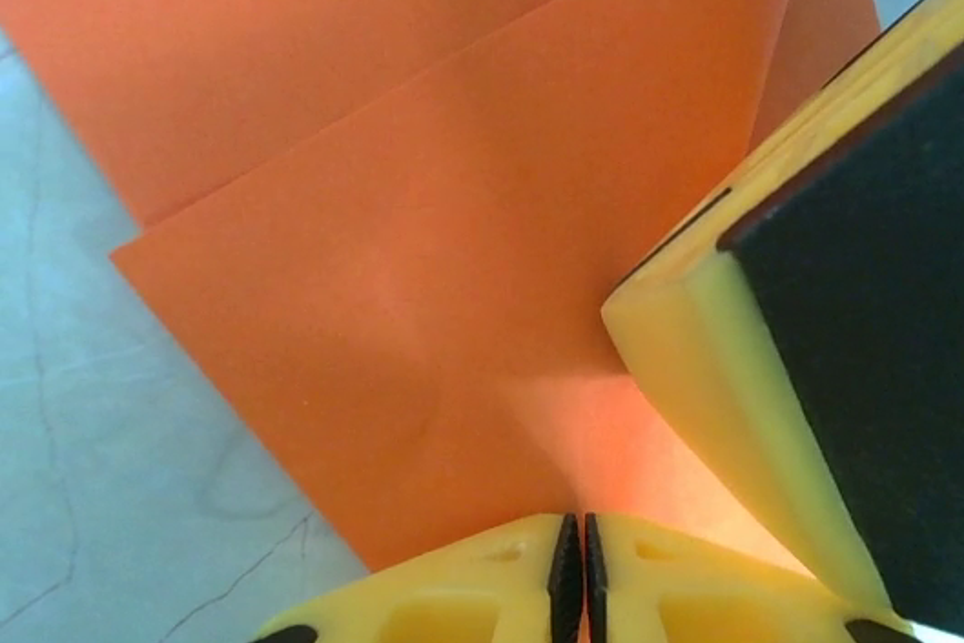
Question: What's the planar correction from the current tool axis to the paper @ (454, 203)?
A) left: 0.014 m, down: 0.045 m
B) left: 0.014 m, up: 0.045 m
Answer: B

Question: how far ahead of the gripper tips is the paper @ (454, 203) along its axis
Answer: 0.007 m

